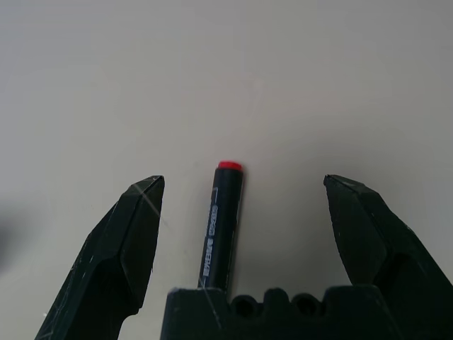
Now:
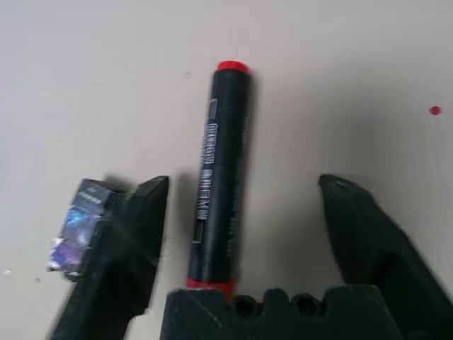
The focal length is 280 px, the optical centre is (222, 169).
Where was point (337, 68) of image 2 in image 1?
[304, 168]
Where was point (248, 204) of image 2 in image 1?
[240, 268]
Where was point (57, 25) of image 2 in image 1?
[97, 122]
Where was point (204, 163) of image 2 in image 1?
[207, 234]
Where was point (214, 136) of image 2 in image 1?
[215, 215]
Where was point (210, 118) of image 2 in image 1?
[212, 202]
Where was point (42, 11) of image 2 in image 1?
[85, 111]
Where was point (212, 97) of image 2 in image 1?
[214, 187]
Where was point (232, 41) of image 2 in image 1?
[229, 144]
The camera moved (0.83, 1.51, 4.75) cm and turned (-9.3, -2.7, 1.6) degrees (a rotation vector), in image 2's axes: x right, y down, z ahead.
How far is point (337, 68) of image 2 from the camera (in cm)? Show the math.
Same point in image 1: (304, 168)
Lens distortion: small
Corrected for the turn = (304, 168) rotated by (9.3, 2.7, -1.6) degrees = (319, 119)
Parallax in y = 119 - 68 = 51 px
Pixels from centre = 119 - 169 = -50 px
Depth = (focal length · move down - pixels from centre · move ahead) / parallax = (280 · 1.51 - (-50) · 4.75) / 51 = (422.8 - (-237.5)) / 51 = 660.3 / 51 = 12.9 cm
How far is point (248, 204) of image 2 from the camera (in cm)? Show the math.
Same point in image 1: (240, 268)
Lens distortion: small
Corrected for the turn = (240, 268) rotated by (9.3, 2.7, -1.6) degrees = (254, 219)
Parallax in y = 219 - 204 = 15 px
Pixels from centre = 219 - 169 = 50 px
Depth = (focal length · move down - pixels from centre · move ahead) / parallax = (280 · 1.51 - 50 · 4.75) / 15 = (422.8 - 237.5) / 15 = 185.3 / 15 = 12.4 cm
